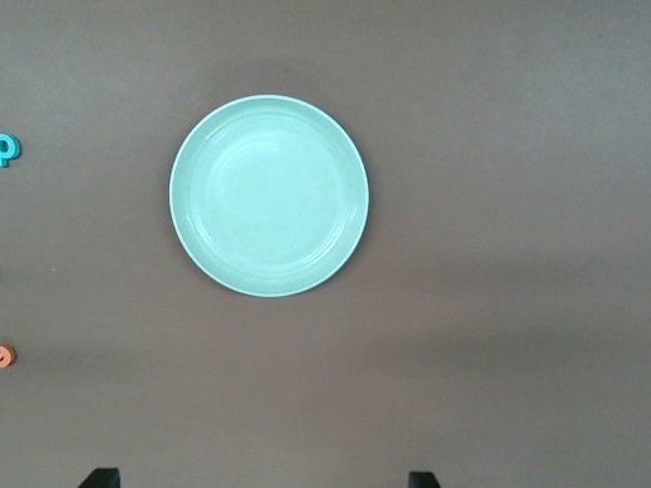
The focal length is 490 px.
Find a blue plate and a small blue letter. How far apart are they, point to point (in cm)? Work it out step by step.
Blue plate: at (268, 185), depth ≈ 50.4 cm
Small blue letter: at (4, 147), depth ≈ 49.6 cm
Difference across the image ≈ 27.3 cm
Depth difference = 50.4 - 49.6 = 0.8 cm
Total distance = √(difference across the image² + depth difference²) = √(27.3² + 0.8²) = 27.3 cm
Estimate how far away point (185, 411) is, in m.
0.584
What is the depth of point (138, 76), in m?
0.478
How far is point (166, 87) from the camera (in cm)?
48.1
